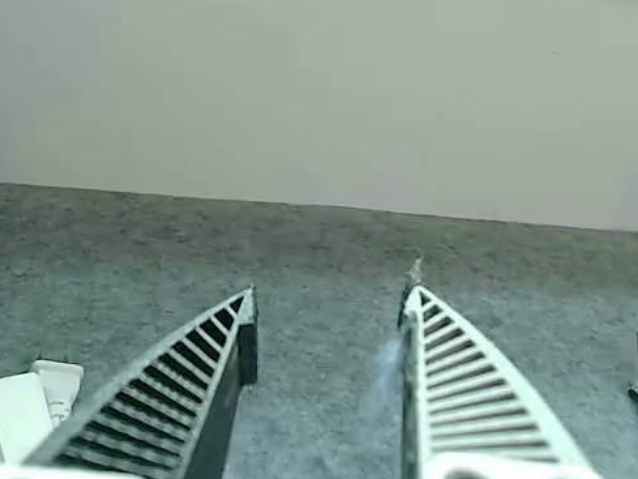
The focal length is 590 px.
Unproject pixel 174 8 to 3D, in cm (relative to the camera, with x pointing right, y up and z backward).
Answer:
(-10.0, 16.0, -39.8)

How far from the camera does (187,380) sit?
0.104 metres

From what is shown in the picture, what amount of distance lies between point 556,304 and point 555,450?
14.97 inches

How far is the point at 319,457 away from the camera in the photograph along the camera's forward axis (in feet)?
0.911

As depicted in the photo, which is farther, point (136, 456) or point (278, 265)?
point (278, 265)

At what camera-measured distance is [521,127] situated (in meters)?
0.503

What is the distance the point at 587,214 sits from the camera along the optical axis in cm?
56.6

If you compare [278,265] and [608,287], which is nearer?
[278,265]

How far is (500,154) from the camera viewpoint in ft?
1.685

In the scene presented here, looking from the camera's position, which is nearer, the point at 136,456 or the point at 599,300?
the point at 136,456

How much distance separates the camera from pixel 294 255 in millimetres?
429

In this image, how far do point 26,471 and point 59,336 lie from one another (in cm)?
25.7

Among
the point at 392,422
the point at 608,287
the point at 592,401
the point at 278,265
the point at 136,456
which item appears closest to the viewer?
the point at 136,456

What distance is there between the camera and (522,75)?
0.477 metres

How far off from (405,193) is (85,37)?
284 millimetres

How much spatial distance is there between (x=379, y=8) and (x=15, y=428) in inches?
13.91

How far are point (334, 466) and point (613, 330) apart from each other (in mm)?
254

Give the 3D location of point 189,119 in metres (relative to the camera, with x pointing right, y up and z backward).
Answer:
(-0.099, 0.092, -0.442)

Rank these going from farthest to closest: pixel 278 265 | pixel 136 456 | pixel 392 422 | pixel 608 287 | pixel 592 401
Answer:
pixel 608 287 → pixel 278 265 → pixel 592 401 → pixel 392 422 → pixel 136 456

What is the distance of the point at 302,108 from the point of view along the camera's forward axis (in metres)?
0.457

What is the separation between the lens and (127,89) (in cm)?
42.0

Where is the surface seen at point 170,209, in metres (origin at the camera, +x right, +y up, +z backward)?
(-0.115, 0.023, -0.450)
